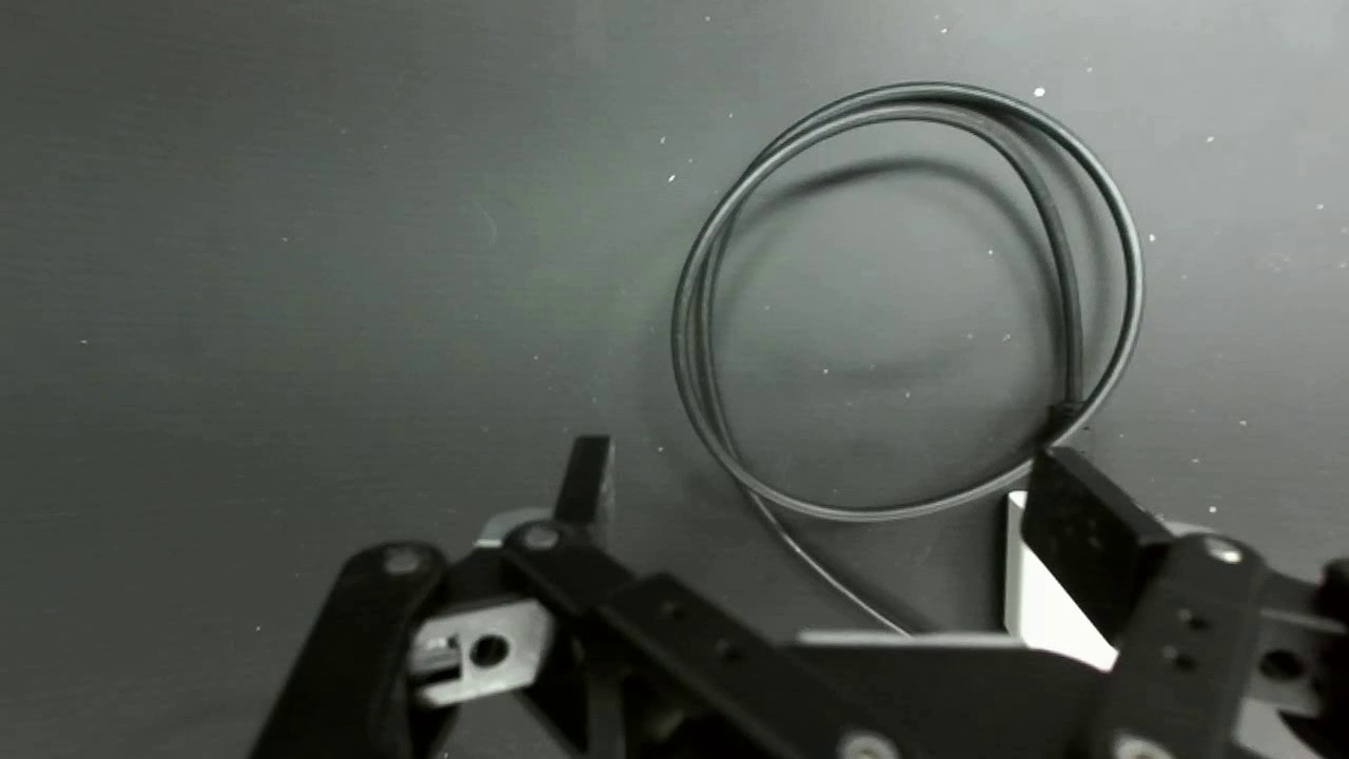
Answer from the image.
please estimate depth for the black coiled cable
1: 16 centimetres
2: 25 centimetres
2
